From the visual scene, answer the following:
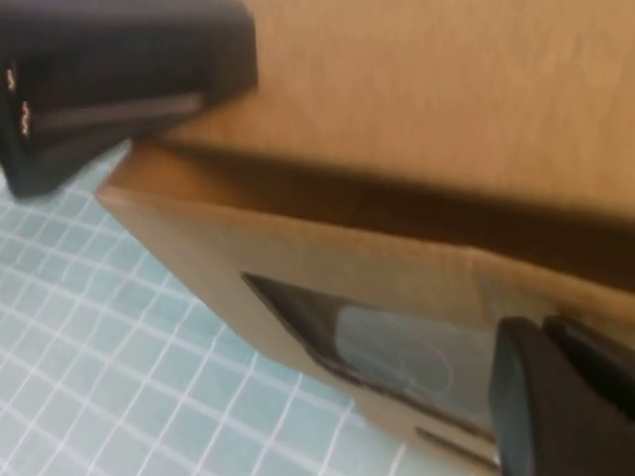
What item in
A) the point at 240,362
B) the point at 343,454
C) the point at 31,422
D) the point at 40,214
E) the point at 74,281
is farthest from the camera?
the point at 40,214

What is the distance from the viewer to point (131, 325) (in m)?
0.580

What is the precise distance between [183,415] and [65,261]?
0.281m

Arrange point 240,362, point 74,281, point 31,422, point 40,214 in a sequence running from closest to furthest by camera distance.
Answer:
point 240,362 < point 31,422 < point 74,281 < point 40,214

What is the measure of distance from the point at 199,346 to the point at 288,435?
129mm

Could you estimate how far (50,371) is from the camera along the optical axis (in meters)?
0.590

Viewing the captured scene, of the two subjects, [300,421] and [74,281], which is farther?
[74,281]

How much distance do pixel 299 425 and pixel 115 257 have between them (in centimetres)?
31.4

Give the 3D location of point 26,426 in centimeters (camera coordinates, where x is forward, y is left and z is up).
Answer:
(56.0, 26.2, -16.4)

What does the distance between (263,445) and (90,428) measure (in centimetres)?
17.5

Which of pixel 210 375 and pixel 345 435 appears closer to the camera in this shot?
pixel 345 435

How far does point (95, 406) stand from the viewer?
0.541 meters

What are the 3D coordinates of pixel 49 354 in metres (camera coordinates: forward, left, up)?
(0.603, 0.259, -0.104)

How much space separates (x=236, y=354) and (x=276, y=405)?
0.065 m

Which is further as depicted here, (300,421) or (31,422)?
(31,422)

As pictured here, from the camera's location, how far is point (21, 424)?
564mm

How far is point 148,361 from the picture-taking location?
0.545 metres

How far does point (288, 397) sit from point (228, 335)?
90 millimetres

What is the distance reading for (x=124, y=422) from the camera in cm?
51.6

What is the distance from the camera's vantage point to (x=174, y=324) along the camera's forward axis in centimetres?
55.9

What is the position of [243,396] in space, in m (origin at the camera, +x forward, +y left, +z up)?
(0.482, 0.052, -0.117)

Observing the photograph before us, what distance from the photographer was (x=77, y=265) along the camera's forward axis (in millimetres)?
668

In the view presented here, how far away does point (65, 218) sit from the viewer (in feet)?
2.387
